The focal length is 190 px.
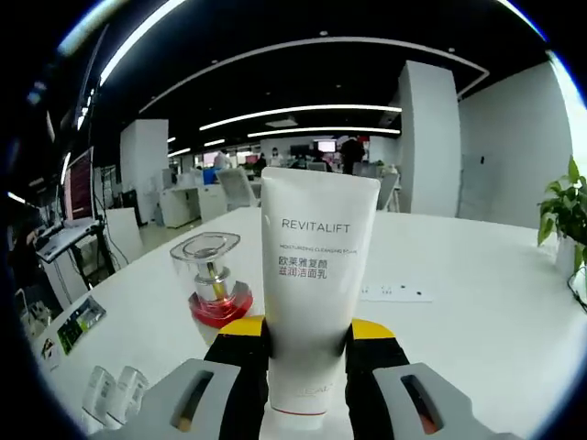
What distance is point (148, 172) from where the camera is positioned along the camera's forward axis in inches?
122.38

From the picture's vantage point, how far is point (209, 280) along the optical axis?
0.097m

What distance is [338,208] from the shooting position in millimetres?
72

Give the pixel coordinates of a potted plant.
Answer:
(570, 206)

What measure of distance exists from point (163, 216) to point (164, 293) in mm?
3663

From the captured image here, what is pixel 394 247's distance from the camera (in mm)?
469

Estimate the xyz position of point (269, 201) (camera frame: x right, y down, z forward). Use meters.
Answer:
(-0.014, -0.011, 0.074)

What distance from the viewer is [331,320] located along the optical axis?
0.268 feet

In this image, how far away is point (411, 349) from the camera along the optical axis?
0.183 meters

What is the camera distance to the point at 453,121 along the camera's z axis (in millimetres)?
1691

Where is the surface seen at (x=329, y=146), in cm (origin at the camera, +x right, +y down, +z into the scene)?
(60.6, -215.4, 463.9)

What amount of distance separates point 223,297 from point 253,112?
530.3cm

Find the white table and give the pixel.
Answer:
(477,312)

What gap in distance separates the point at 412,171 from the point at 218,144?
5.115 metres

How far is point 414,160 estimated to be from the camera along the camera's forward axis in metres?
2.071

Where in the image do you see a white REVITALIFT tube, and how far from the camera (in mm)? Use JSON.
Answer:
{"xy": [315, 275], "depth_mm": 76}

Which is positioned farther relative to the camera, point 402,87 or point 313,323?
point 402,87

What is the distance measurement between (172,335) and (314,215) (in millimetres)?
282

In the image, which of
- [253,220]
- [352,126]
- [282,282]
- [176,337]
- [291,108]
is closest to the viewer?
[282,282]

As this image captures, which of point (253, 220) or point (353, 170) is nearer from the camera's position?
point (253, 220)
